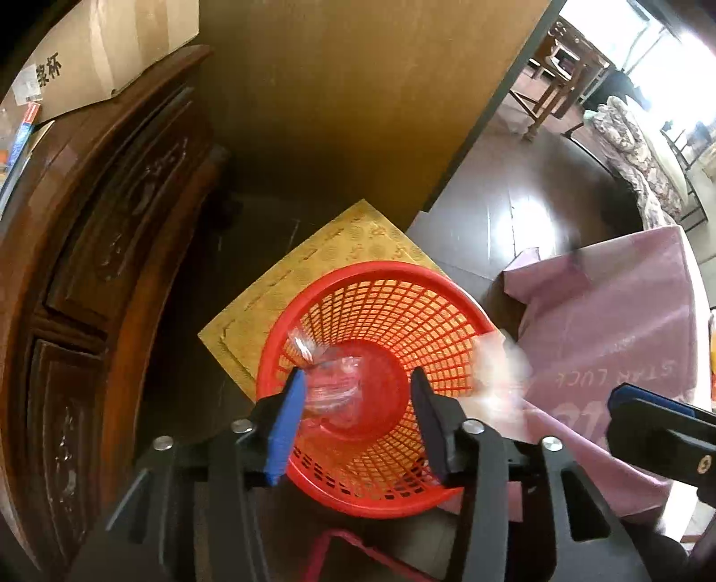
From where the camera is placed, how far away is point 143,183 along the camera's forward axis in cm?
22.9

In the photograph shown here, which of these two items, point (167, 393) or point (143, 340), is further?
point (167, 393)

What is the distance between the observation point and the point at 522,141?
957mm

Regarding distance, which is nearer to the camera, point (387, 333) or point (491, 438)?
point (491, 438)

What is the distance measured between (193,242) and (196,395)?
343mm

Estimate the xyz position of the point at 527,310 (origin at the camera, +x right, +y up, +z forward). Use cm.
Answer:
(44.9, -1.3, 63.8)

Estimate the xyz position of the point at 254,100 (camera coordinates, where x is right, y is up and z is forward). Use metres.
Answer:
(-0.177, 0.346, 0.346)

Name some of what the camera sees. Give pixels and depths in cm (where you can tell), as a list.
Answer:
- blurred plastic wrapper [331,389]: 34.6 cm
- red mesh basket [381,291]

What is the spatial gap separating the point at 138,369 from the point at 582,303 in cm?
78.7

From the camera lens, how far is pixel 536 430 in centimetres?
24.0

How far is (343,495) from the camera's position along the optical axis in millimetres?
174

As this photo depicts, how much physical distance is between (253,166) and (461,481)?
0.626 m

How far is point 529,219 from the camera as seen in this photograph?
2.577 ft

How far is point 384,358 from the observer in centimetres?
37.5

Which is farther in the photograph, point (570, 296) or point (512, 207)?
point (512, 207)

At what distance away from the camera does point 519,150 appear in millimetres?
923

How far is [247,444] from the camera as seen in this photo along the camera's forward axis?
0.242 feet

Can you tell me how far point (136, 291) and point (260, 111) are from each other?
1.161ft
